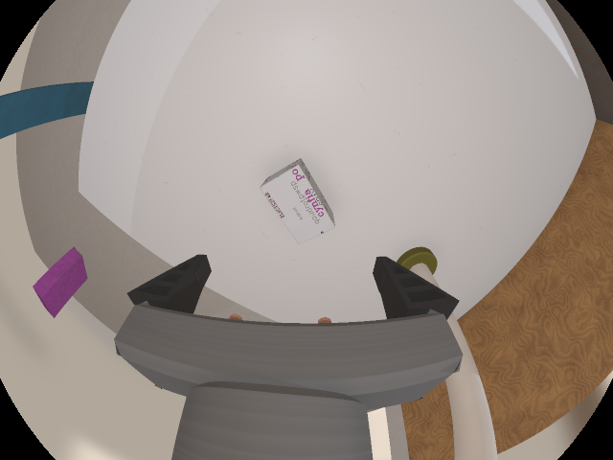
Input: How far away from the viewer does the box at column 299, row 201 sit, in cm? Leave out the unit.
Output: 27.7
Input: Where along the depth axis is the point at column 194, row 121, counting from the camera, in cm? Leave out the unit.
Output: 26.8
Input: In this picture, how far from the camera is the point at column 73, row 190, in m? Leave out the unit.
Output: 1.165
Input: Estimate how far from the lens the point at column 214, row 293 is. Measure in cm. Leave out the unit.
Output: 162.2
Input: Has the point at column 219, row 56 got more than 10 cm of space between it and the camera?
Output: yes
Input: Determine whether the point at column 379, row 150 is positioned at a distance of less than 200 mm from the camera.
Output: no
